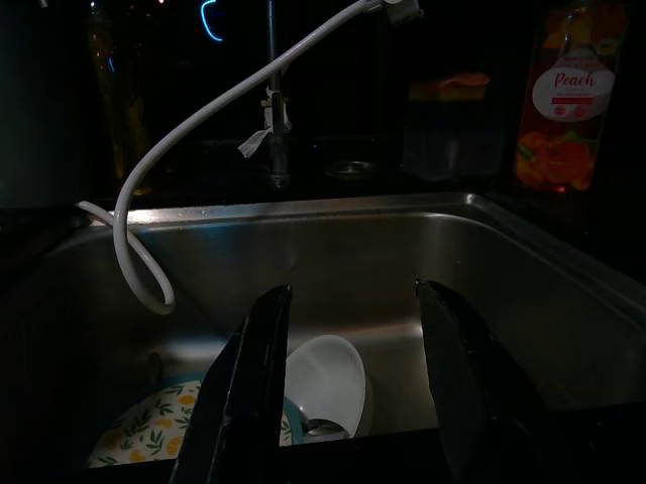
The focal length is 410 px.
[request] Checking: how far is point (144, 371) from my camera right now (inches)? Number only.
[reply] 21.8
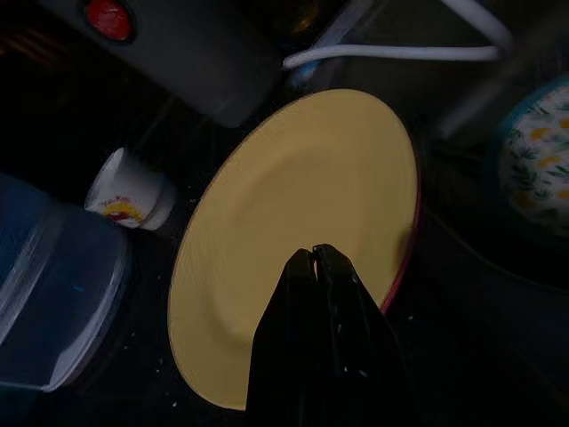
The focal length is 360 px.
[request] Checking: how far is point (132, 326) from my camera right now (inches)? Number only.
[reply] 16.1
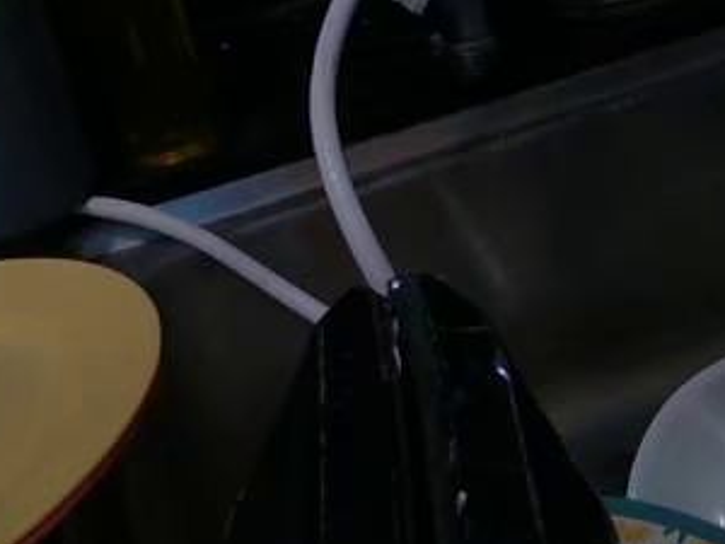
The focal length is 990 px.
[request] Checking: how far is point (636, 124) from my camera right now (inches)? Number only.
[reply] 23.0
